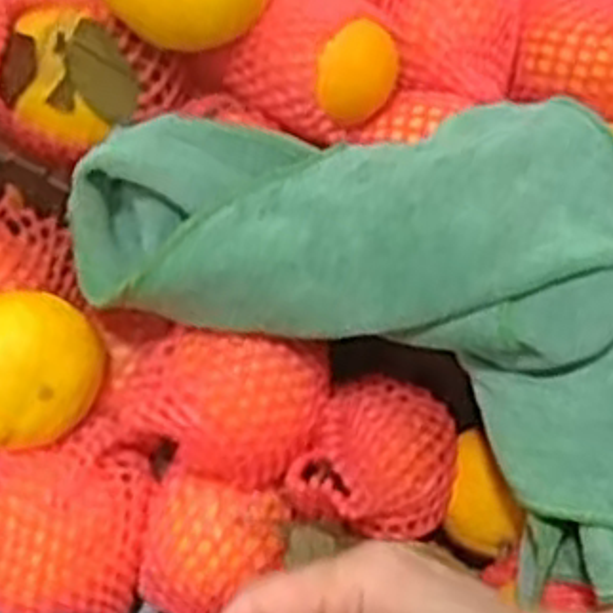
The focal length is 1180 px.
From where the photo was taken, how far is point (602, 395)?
0.458 meters

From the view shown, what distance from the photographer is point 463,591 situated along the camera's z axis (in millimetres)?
351

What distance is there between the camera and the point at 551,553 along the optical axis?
1.543 ft

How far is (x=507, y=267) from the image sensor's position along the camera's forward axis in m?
0.450

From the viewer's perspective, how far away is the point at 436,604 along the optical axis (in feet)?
1.137

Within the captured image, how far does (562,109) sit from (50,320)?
0.226 m

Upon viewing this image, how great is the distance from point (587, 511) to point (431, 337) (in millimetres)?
92

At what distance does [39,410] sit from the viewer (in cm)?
49.4

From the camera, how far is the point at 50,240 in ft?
1.819

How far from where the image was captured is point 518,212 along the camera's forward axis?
1.486 feet

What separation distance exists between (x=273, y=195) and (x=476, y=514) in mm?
171

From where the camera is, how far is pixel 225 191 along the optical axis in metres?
0.477

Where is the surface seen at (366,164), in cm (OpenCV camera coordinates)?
(2.5, -5.8, 48.5)

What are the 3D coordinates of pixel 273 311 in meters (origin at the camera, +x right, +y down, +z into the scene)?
(-0.012, 0.002, 0.473)

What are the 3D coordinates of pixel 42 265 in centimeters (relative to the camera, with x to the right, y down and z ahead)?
(-11.7, -1.8, 55.2)

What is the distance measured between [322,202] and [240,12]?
94 mm

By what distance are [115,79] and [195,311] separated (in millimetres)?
118

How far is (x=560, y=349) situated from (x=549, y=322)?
1.2 cm
